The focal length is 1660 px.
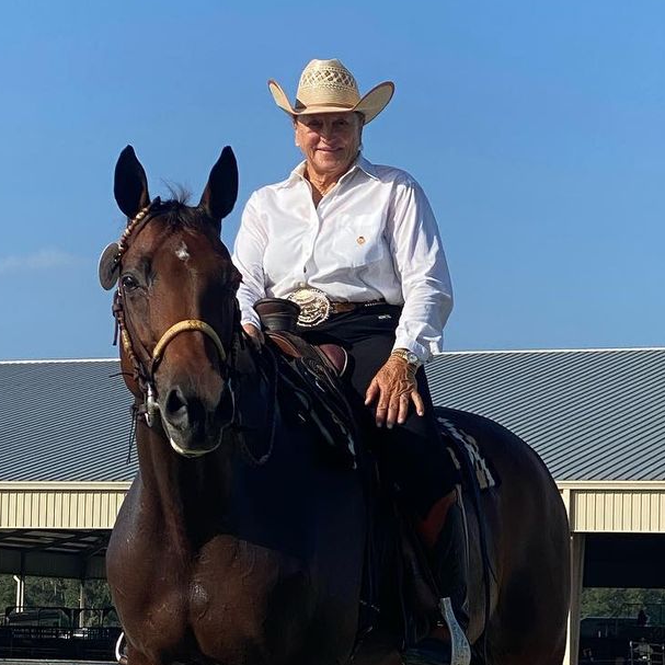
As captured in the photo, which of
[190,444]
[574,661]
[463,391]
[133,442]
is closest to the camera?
[190,444]

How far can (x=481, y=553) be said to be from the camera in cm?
628

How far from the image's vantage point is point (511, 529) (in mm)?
6778

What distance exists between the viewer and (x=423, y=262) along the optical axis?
608 cm

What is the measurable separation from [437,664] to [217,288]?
1612 mm

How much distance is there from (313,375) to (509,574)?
1.63 m

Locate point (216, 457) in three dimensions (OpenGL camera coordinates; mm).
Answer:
(-356, -382, -5082)

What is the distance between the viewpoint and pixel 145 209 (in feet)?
16.9

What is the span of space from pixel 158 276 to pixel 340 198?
1465mm

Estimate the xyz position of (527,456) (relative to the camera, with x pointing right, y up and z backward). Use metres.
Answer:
(0.84, -0.53, -7.14)

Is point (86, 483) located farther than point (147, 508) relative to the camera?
Yes

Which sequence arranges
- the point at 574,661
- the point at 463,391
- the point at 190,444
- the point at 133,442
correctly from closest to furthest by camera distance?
the point at 190,444 < the point at 133,442 < the point at 574,661 < the point at 463,391

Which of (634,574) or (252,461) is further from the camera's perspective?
(634,574)

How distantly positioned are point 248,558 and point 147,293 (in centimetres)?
86

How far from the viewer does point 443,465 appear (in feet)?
19.7

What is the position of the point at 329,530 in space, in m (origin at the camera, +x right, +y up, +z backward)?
(-0.01, -0.64, -5.31)

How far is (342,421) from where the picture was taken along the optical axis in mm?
5599

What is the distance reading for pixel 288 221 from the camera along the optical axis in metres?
6.27

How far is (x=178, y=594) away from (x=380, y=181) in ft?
6.16

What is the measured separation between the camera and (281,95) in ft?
20.6

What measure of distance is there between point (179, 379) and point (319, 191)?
1850 millimetres

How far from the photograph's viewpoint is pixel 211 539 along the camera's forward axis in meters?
5.08
